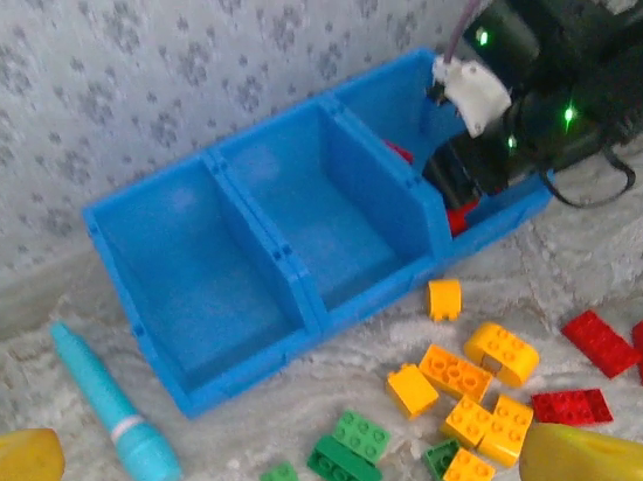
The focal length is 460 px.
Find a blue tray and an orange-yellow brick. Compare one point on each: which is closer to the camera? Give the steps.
Blue tray: pixel (312, 237), depth ≈ 57.1 cm
Orange-yellow brick: pixel (413, 395), depth ≈ 43.0 cm
Depths: 43.0 < 57.1
Answer: orange-yellow brick
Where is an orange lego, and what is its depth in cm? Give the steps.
Location: (493, 348)
Edge pixels: (490, 370), (514, 335)
Apparent span = √((514 - 490)² + (370 - 335)²) = 42 px
Real span ≈ 4.2 cm
Distance = focal length × real span / apparent span = 460 × 4.2 / 42 = 46.0 cm
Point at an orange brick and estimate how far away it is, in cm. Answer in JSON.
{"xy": [470, 474], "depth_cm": 38.1}
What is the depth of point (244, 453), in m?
0.450
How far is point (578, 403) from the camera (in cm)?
42.0
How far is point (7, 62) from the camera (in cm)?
43.0
